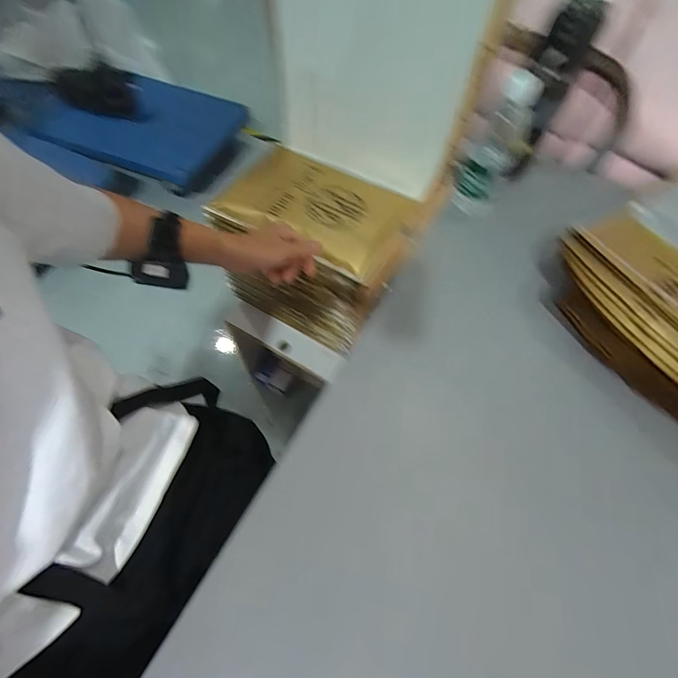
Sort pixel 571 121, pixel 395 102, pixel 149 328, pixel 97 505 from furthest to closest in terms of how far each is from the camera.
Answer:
pixel 149 328 → pixel 395 102 → pixel 571 121 → pixel 97 505

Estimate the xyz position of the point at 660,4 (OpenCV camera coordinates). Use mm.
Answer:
(565, -587, 601)

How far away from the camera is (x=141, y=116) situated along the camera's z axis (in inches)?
56.23

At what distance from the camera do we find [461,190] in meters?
0.535

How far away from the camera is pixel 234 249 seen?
18.29 inches

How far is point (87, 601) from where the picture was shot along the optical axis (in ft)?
1.154

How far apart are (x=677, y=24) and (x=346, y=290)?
2.519ft

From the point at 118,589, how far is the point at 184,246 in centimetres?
40.2

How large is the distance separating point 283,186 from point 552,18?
0.460 meters

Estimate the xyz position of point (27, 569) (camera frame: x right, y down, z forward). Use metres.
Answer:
(-0.282, 0.209, 0.310)

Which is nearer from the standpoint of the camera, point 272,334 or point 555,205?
point 555,205

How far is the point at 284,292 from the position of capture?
72.4cm

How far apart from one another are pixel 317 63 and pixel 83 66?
1192 mm

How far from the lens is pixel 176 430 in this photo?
44.1 cm

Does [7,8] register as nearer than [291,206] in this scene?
No

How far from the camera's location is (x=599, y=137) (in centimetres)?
59.5

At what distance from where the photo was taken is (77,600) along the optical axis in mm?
347

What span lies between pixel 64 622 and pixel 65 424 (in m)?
0.216

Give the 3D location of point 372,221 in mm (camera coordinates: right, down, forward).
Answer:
(61, -213, 621)

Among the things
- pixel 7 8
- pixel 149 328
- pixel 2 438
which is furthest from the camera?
pixel 7 8

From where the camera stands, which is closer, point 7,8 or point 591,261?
point 591,261

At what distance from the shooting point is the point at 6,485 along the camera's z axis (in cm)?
27.4

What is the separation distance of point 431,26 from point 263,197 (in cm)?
43.2
